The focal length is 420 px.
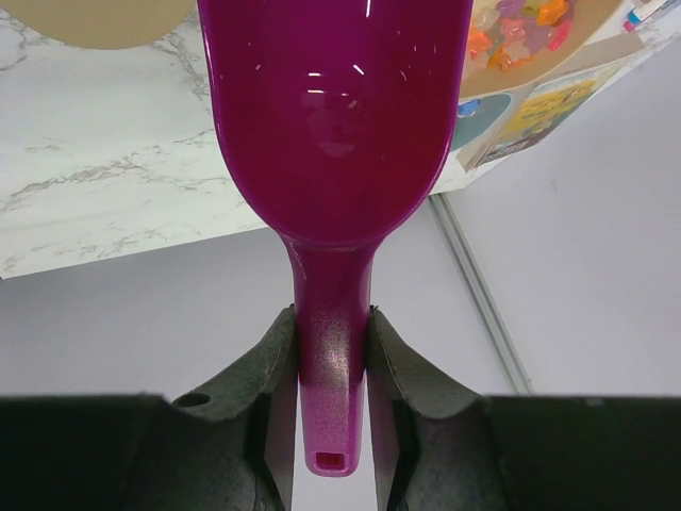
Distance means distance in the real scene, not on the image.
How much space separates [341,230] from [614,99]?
60.7 centimetres

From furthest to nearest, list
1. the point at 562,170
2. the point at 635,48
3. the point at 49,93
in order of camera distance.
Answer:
the point at 562,170, the point at 635,48, the point at 49,93

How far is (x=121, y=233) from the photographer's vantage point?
16.77 inches

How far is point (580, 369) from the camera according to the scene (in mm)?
676

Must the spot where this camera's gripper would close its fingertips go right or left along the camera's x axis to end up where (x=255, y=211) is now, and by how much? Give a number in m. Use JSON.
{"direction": "left", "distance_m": 0.020}

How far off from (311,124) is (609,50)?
45.1cm

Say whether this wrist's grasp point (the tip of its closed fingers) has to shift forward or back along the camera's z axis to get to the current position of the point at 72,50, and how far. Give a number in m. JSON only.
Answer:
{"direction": "forward", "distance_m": 0.058}

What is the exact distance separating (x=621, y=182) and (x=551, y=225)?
0.120m

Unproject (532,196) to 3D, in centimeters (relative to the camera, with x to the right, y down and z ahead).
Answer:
(31.8, -9.8, 67.8)

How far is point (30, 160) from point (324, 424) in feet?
0.877

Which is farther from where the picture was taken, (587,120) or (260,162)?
(587,120)

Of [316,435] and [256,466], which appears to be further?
[316,435]

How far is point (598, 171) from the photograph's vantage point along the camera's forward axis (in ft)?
1.920

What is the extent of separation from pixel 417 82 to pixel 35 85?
22.2cm

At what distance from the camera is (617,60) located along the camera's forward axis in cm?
41.4

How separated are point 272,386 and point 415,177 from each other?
0.202 feet

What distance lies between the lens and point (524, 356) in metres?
0.762

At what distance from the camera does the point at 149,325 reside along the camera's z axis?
53.9 cm

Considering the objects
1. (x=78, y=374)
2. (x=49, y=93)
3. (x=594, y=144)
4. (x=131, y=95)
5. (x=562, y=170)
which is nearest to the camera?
(x=49, y=93)

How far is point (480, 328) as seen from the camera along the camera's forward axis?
2.563ft

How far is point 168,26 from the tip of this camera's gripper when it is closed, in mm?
164

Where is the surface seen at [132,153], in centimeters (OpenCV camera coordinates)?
(-15.3, -7.6, 30.6)

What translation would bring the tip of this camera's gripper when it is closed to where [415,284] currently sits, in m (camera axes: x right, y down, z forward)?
(0.140, 0.030, 0.601)

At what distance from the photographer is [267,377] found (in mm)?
84

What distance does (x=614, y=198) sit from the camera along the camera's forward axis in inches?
22.68

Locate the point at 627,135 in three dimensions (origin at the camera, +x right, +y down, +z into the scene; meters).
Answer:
(0.383, -0.160, 0.546)

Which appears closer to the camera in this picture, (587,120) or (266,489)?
(266,489)
